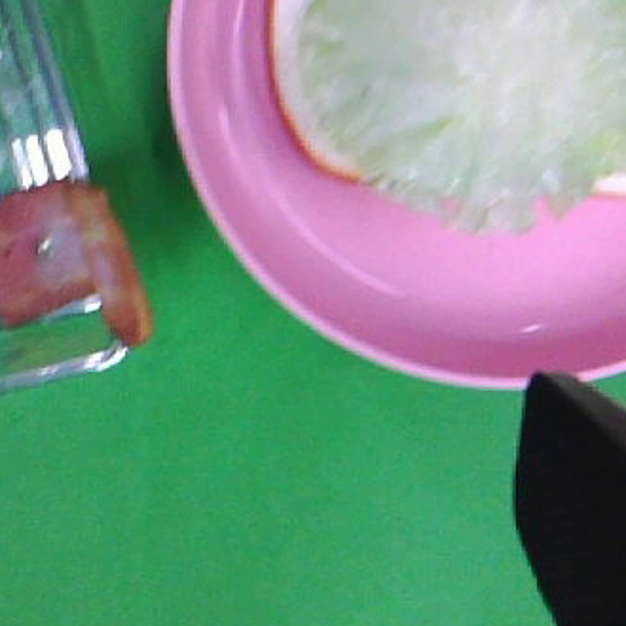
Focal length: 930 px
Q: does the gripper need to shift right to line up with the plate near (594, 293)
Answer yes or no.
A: Yes.
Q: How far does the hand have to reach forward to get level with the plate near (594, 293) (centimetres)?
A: Approx. 18.0 cm.
